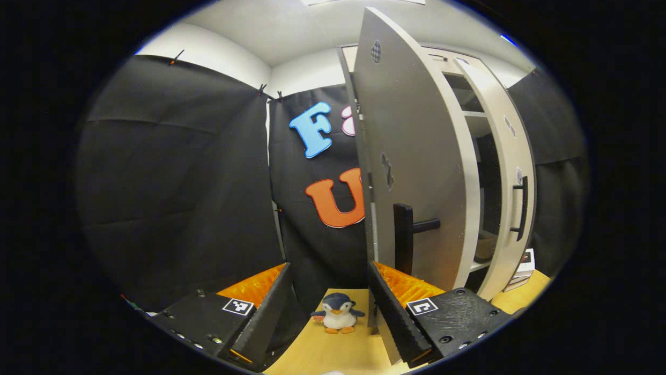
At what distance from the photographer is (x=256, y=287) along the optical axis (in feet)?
0.30

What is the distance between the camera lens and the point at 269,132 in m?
0.96

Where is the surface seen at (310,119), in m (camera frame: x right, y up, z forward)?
(-0.132, 0.455, 0.939)

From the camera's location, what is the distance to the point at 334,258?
2.970 ft

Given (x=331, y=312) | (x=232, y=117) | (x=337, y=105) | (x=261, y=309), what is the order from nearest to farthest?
(x=261, y=309)
(x=331, y=312)
(x=232, y=117)
(x=337, y=105)

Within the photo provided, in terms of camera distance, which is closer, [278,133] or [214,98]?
[214,98]

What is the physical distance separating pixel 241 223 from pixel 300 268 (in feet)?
1.66

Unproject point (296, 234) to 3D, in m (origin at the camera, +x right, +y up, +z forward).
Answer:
(-0.212, -0.309, 0.951)

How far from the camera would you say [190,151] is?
49.1cm

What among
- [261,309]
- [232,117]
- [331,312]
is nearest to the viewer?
[261,309]

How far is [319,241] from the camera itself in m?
0.93

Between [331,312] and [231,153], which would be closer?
[331,312]

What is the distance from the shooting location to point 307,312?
3.065ft

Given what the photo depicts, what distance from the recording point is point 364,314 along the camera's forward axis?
49.2 centimetres

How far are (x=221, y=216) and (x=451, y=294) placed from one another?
0.78m

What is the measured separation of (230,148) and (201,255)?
0.56m

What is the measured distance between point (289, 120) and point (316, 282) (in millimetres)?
1179

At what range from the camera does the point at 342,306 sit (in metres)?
0.45

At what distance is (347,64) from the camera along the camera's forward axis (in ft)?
1.15

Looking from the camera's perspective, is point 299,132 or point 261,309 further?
point 299,132

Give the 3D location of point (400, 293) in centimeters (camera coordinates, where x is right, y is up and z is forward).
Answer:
(4.3, -7.6, 8.3)

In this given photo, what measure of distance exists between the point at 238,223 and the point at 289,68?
137.8cm

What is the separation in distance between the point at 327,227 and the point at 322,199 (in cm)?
17.7
